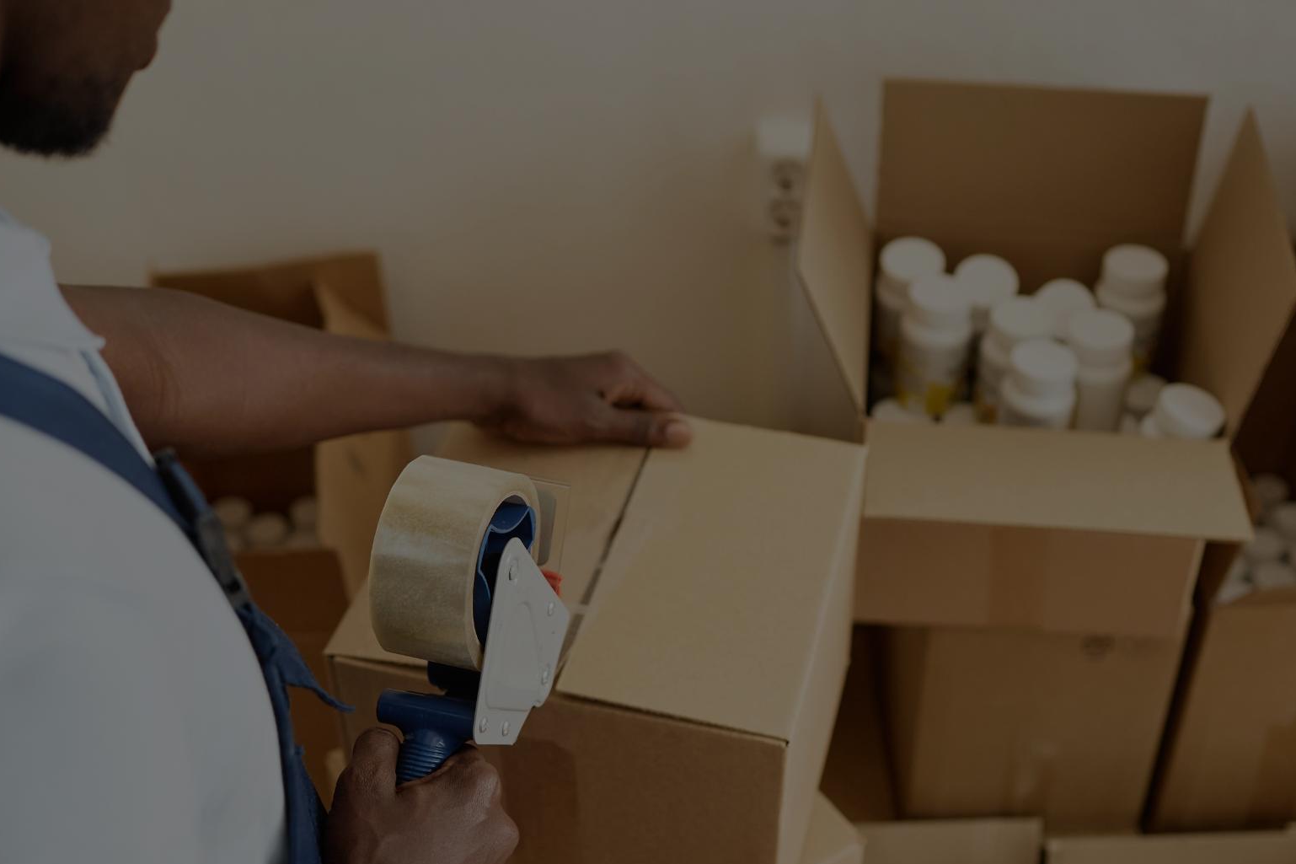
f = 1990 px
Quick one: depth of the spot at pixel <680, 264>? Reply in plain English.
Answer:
The distance between the lens and the spot at pixel <680, 264> is 192.4 centimeters.
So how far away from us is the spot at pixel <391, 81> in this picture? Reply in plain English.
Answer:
From the lens, the spot at pixel <391, 81> is about 176.8 centimeters away.
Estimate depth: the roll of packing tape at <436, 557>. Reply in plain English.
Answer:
Measured from the camera, the roll of packing tape at <436, 557> is 96.2 centimeters away.
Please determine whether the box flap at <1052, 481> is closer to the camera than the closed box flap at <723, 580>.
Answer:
Nope
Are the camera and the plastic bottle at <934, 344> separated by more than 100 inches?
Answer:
Nope
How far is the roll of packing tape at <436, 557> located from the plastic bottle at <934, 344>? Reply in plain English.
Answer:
The segment joining the roll of packing tape at <436, 557> and the plastic bottle at <934, 344> has a length of 74.0 centimeters.
